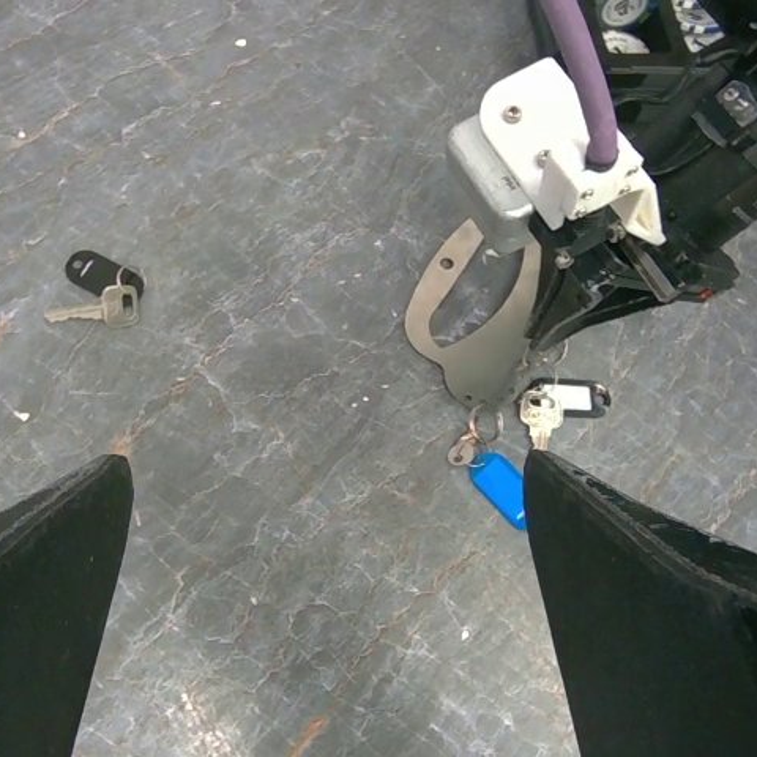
jaw tips to the blue key at column 495, row 477 forward along the tool axis: 0.110 m
